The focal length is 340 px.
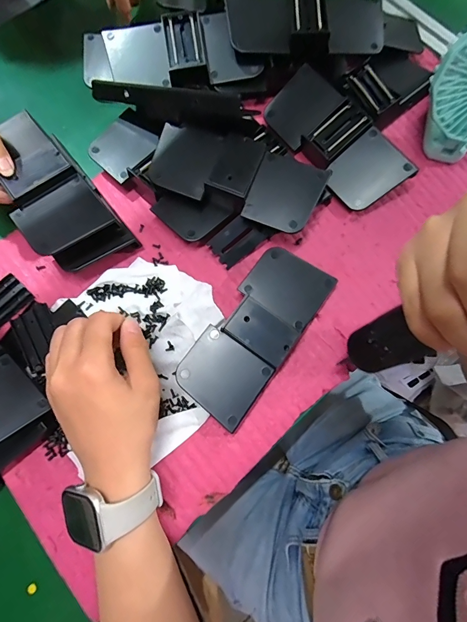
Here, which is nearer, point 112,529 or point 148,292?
point 112,529

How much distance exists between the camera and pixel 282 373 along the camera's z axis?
315mm

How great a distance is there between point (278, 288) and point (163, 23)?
299 millimetres

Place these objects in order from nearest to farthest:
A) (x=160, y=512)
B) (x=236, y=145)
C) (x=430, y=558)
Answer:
1. (x=430, y=558)
2. (x=160, y=512)
3. (x=236, y=145)

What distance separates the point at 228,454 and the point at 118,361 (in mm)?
127

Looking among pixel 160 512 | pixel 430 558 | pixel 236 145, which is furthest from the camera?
pixel 236 145

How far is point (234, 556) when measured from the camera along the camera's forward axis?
0.47 meters

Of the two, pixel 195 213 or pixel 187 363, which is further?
pixel 195 213

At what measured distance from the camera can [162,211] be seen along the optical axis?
1.113 ft

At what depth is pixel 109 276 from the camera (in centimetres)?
32.9

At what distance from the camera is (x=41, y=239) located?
291 mm

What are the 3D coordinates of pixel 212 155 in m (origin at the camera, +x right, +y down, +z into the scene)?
(-0.020, -0.148, 0.323)

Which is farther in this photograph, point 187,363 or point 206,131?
point 206,131

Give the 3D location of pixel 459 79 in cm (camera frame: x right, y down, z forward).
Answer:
(19.8, -20.4, 29.8)

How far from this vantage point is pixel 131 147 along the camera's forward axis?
0.35 meters

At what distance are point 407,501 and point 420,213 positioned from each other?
27.5 centimetres

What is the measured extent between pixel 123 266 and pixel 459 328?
0.28 metres

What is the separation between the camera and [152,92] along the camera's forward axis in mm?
320

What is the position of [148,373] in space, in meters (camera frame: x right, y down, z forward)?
(-0.064, 0.047, 0.256)

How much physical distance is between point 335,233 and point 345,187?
0.151 ft

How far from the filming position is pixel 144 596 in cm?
23.3

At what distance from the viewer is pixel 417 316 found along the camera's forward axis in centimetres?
17.3

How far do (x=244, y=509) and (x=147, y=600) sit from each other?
28.8 centimetres
